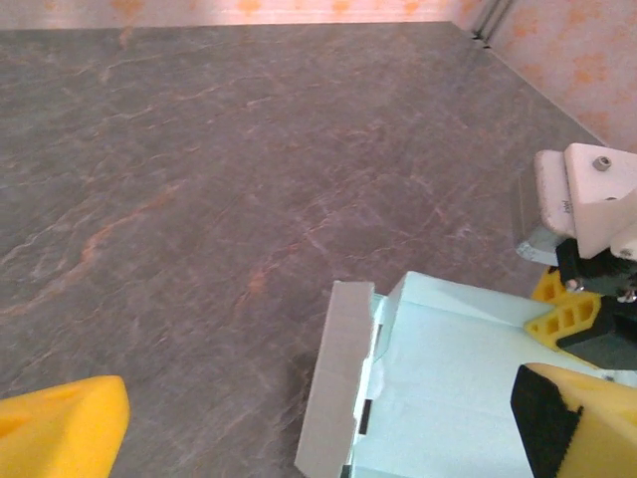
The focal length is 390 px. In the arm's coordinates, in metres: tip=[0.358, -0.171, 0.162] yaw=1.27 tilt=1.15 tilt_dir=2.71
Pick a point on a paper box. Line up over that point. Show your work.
Paper box: pixel (419, 362)
Going straight down, the gripper lands at: (241, 476)
Gap right in the picture ~ 0.098 m
Gap up in the picture ~ 0.060 m
Picture right, in the arm's axes = (cos(yaw), sin(yaw)) = (cos(1.27), sin(1.27)) = (0.296, 0.955)
Picture up, in the arm's axes = (-sin(yaw), cos(yaw)) = (-0.955, 0.296)
Move = gap right * picture right + gap up * picture up = 0.098 * (0.296, 0.955) + 0.060 * (-0.955, 0.296) = (-0.028, 0.111) m
New position = tip + move = (0.358, -0.171) + (-0.028, 0.111) = (0.330, -0.060) m
Length of the move = sqrt((-0.028)**2 + 0.111**2) = 0.114 m
Already lined up (within 0.02 m)? 0.114 >= 0.02, so no
